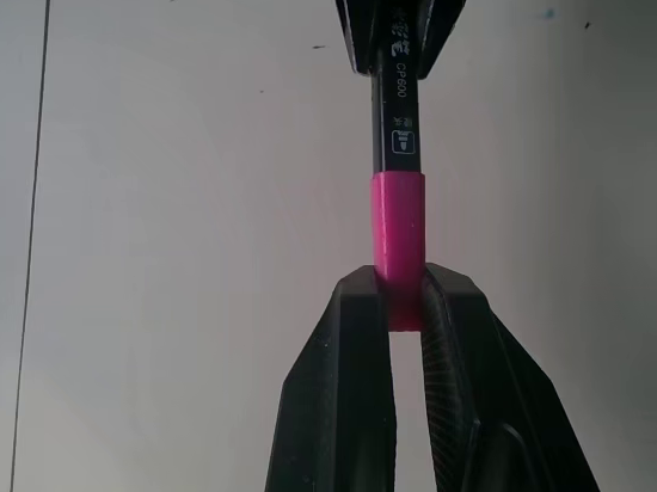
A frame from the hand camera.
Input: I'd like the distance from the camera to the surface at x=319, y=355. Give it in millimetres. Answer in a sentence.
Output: The distance between the lens and the surface at x=319, y=355 is 72 mm.
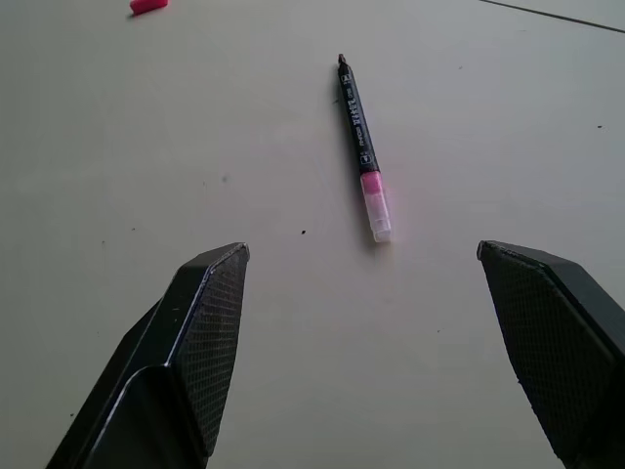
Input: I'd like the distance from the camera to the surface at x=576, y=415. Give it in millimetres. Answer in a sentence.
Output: The distance between the lens and the surface at x=576, y=415 is 64 mm.
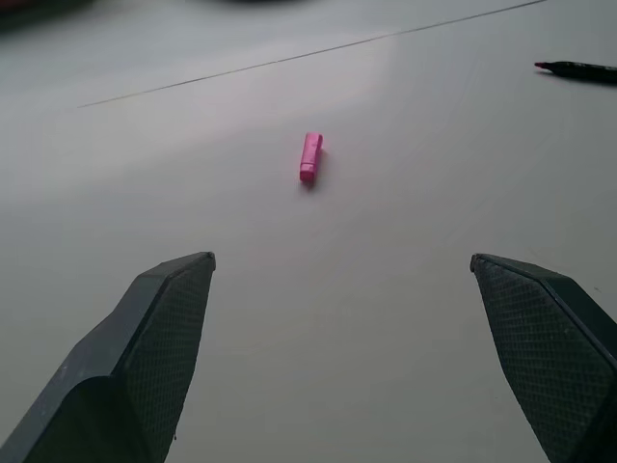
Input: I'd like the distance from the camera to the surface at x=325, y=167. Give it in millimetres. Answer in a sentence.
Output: The distance between the lens and the surface at x=325, y=167 is 227 mm.
